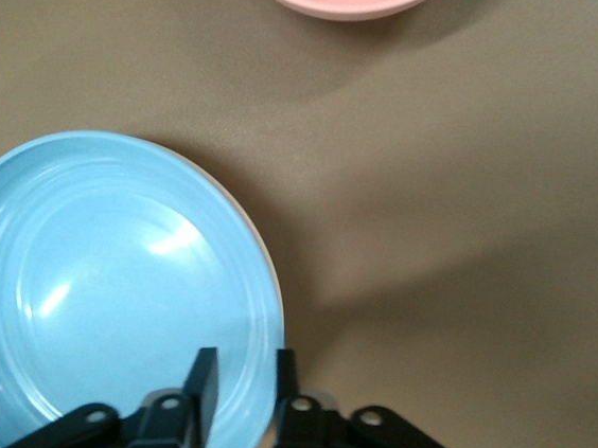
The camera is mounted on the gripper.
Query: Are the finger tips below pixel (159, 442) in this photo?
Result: no
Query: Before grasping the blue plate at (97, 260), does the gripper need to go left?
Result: yes
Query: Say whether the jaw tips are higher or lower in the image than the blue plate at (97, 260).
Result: lower
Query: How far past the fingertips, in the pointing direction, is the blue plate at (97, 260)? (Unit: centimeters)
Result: 7.6 centimeters
